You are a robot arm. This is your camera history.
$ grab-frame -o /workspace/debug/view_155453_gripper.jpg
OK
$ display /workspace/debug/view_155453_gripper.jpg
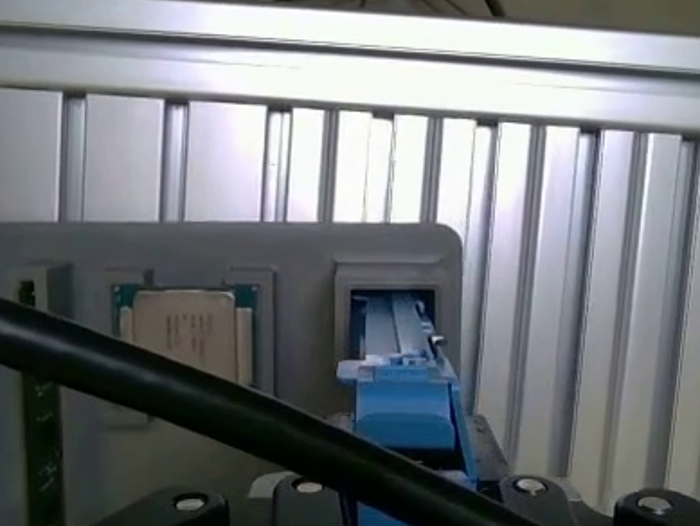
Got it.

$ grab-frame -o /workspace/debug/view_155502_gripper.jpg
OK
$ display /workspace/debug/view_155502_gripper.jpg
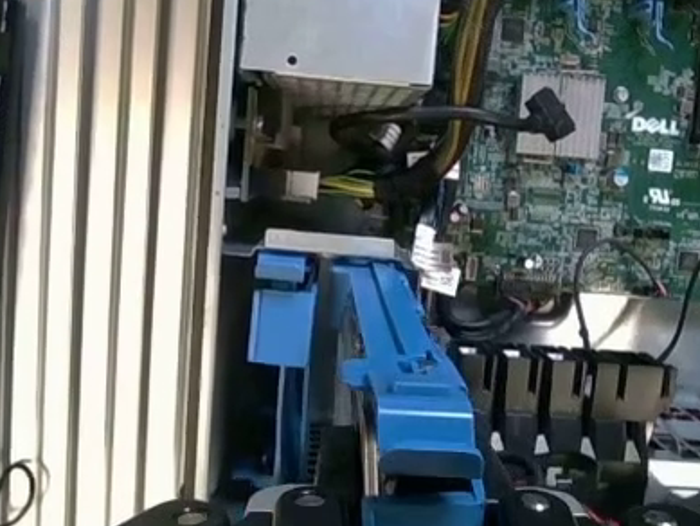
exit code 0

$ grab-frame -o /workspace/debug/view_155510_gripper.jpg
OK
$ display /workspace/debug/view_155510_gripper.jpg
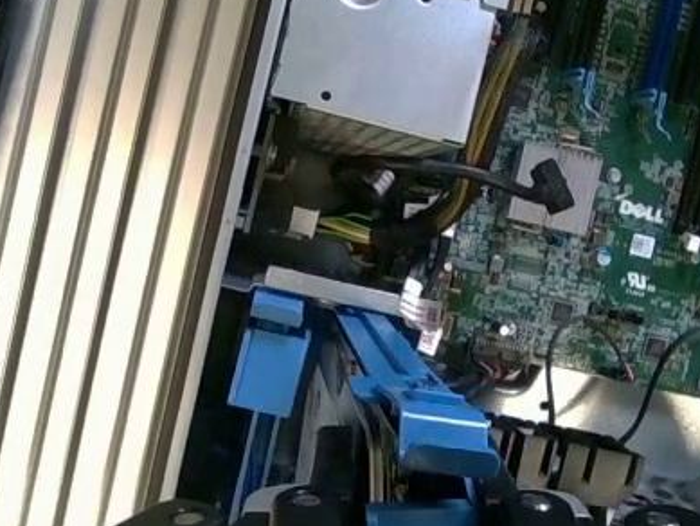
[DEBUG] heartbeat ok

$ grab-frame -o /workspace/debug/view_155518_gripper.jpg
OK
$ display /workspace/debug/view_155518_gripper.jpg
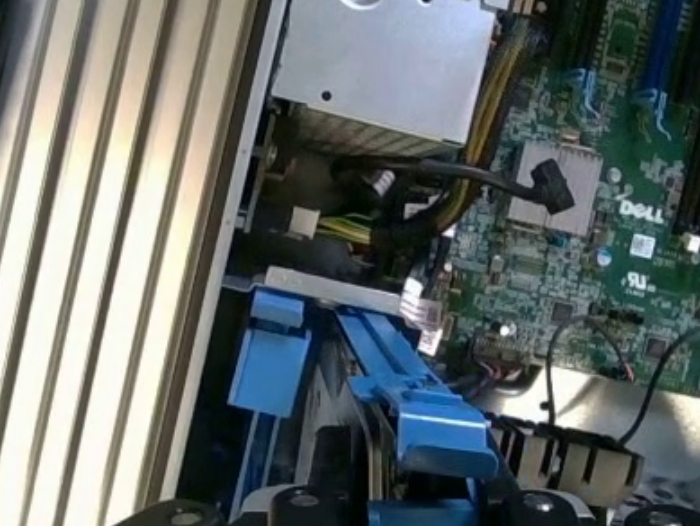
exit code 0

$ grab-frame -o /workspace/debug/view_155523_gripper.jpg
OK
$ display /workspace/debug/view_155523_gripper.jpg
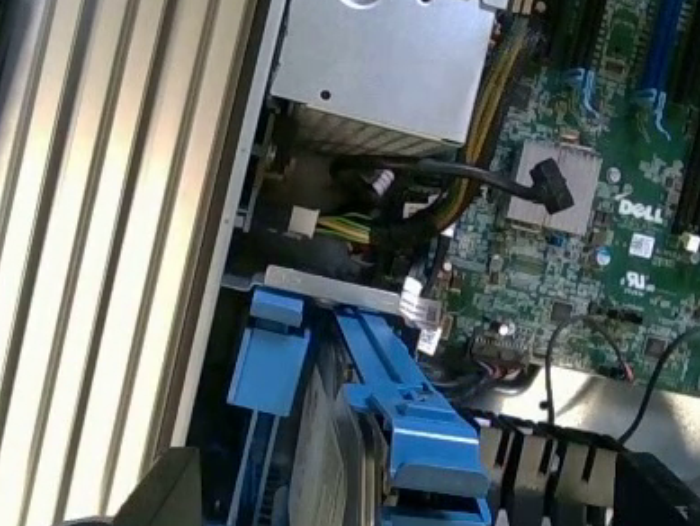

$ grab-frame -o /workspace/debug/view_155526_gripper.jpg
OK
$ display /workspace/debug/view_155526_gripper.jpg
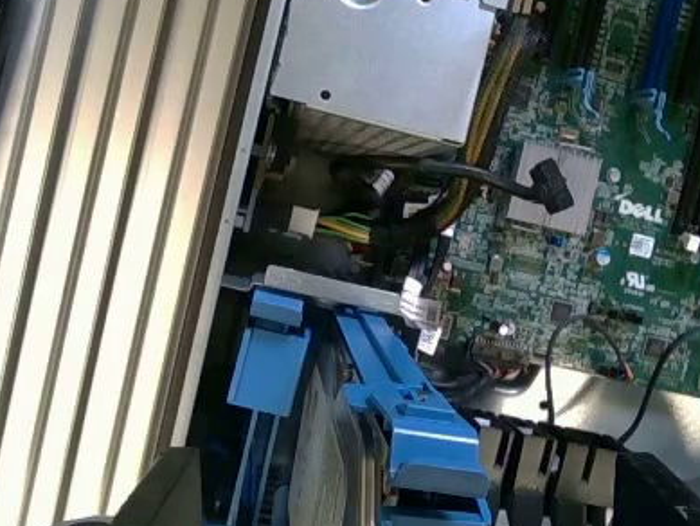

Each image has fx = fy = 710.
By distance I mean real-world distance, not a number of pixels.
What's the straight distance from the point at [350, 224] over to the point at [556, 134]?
~14.6 centimeters

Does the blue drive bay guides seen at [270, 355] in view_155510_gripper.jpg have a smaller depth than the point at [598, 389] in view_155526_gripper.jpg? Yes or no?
yes

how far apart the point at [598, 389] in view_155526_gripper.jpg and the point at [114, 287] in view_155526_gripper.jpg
~27.5 centimeters

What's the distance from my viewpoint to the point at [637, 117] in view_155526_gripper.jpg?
~38.3 centimeters

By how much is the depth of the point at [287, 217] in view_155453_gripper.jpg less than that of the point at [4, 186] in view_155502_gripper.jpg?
11.1 centimeters

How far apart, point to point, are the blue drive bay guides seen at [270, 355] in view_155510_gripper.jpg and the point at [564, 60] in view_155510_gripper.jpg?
~24.2 centimeters

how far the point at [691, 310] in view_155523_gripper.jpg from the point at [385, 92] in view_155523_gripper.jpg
~26.7 centimeters

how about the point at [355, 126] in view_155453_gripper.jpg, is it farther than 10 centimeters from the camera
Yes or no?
yes

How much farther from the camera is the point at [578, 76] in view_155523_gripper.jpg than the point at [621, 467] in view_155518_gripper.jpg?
4.8 centimeters

